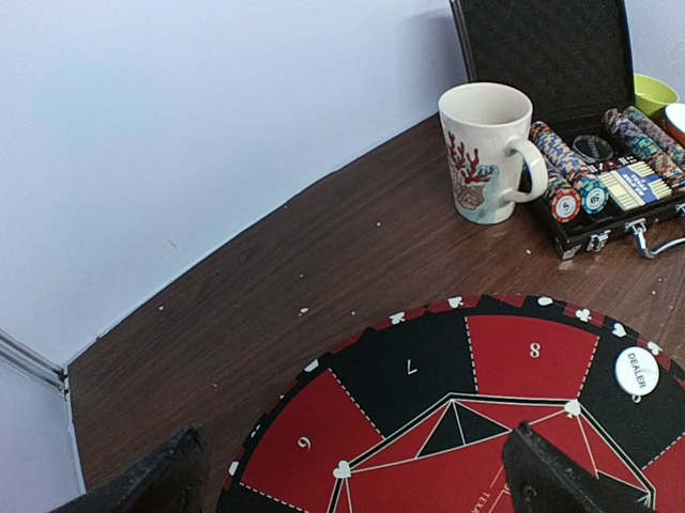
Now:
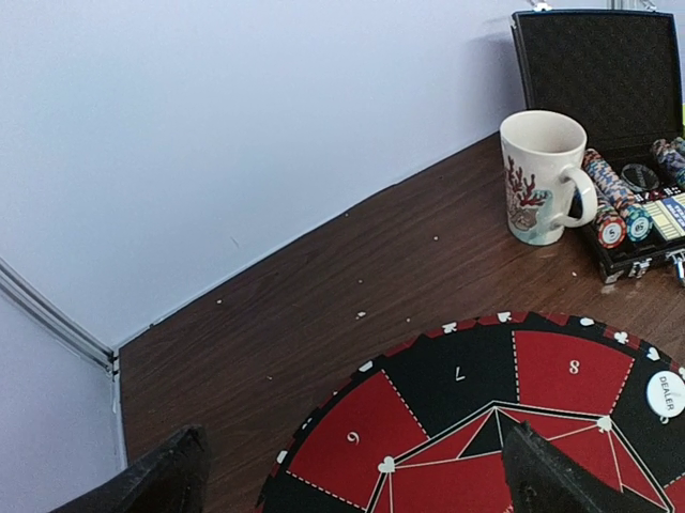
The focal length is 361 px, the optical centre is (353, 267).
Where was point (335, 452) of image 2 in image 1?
[287, 460]
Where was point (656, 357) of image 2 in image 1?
[622, 333]
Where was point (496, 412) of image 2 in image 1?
[453, 404]
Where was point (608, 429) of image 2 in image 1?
[577, 413]
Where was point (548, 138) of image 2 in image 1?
[490, 109]
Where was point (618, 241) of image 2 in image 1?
[573, 214]
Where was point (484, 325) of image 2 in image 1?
[434, 313]
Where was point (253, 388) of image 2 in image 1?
[199, 397]
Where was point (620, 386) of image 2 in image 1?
[586, 367]
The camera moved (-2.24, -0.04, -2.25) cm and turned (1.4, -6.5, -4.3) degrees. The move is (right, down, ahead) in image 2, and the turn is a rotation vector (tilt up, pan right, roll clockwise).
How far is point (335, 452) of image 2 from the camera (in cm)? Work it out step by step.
Same point in image 1: (287, 460)
Lens distortion: too large to triangulate
Depth ~ 31.1 cm
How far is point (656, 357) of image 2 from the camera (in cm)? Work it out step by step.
Same point in image 1: (622, 333)
Lens distortion: too large to triangulate
Depth ~ 26.4 cm
